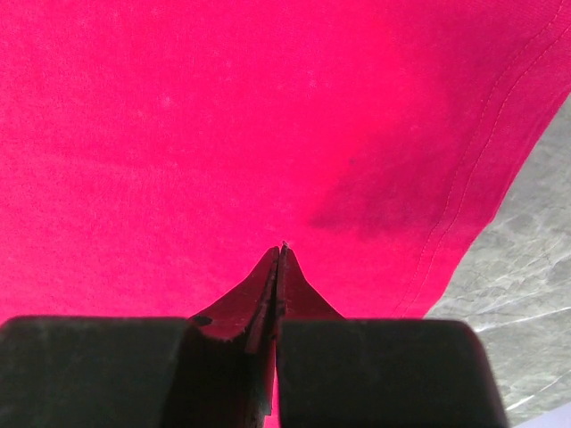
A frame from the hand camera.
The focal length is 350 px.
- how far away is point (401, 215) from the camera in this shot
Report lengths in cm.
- 16.8 cm
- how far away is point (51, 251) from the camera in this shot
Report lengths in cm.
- 18.2 cm
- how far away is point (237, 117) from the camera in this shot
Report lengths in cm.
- 13.7 cm
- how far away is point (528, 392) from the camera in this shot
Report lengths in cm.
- 28.8 cm
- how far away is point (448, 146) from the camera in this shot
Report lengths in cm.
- 14.5 cm
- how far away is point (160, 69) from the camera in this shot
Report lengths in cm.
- 12.6 cm
